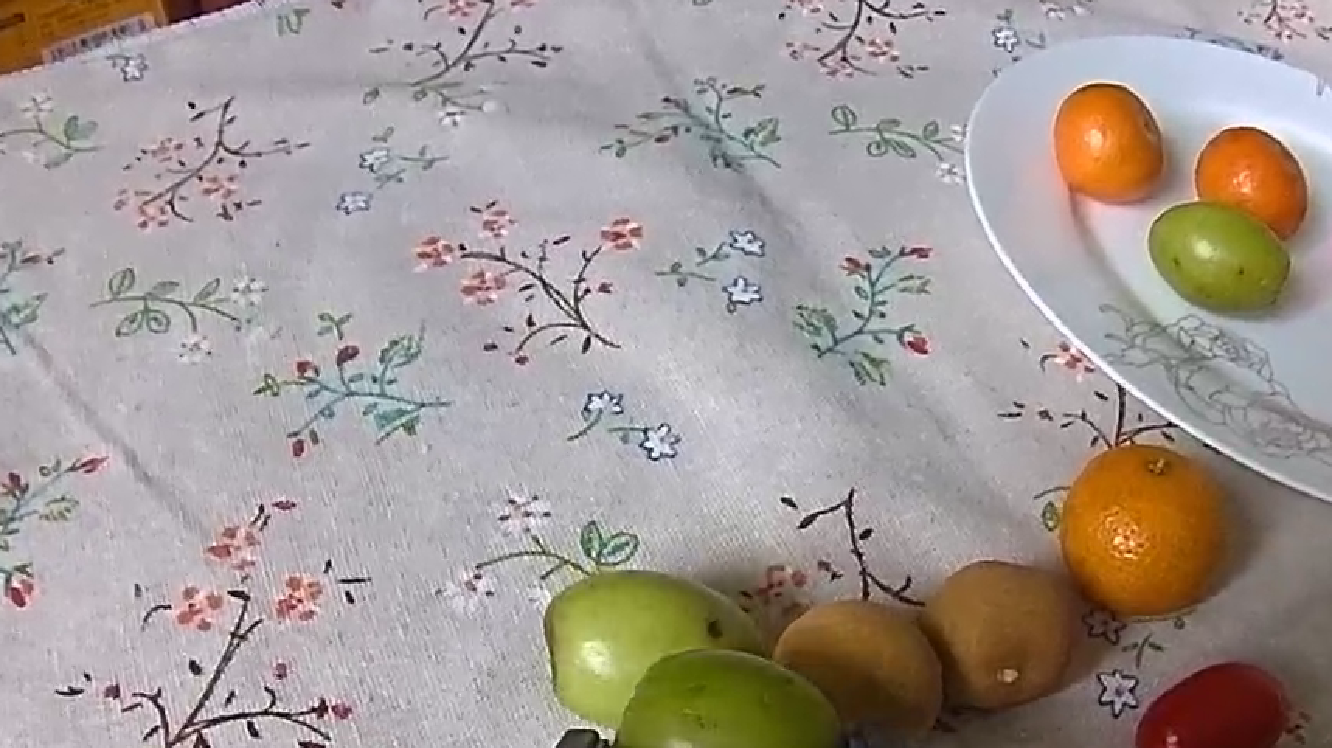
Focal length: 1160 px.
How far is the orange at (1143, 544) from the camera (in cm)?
22.7
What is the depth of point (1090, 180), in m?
0.291
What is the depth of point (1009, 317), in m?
0.275
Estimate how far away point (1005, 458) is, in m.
0.246
